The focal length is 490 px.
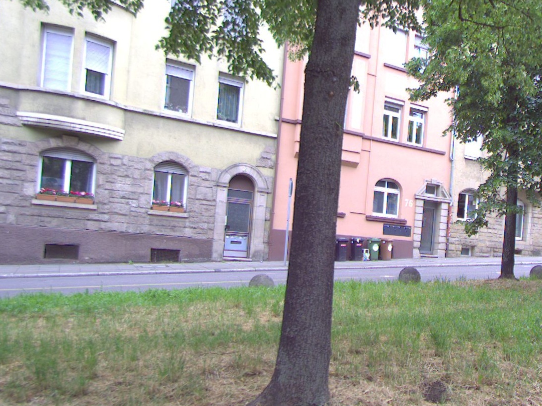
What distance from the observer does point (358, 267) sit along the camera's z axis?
52.5 feet

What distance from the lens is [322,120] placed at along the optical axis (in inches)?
131

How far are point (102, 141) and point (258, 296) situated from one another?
11662 millimetres

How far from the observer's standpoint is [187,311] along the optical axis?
632 cm

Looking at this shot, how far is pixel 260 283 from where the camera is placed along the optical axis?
830cm

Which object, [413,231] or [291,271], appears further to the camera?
[413,231]

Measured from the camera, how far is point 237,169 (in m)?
18.7

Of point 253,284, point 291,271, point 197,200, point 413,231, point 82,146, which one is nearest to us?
point 291,271

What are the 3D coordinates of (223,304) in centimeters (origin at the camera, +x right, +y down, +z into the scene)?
(-63, 131, 670)

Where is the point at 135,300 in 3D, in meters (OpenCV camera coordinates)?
(-1.83, 1.30, 7.07)

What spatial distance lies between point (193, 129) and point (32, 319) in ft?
42.7

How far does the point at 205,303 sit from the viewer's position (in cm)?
684

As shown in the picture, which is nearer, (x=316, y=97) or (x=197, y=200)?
(x=316, y=97)

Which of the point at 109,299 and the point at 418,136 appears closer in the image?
the point at 109,299

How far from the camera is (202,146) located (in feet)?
60.1

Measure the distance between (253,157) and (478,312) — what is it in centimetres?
1357

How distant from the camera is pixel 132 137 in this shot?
17.5m

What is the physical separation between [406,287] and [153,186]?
12033 millimetres

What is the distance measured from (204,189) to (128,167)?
8.46 ft

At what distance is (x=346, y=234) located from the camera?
65.8 ft

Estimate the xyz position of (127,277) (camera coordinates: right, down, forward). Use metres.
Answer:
(-3.44, 1.77, 12.60)

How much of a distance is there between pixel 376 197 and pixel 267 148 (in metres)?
8.13

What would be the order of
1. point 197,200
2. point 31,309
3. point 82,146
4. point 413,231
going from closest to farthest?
point 31,309 → point 82,146 → point 197,200 → point 413,231
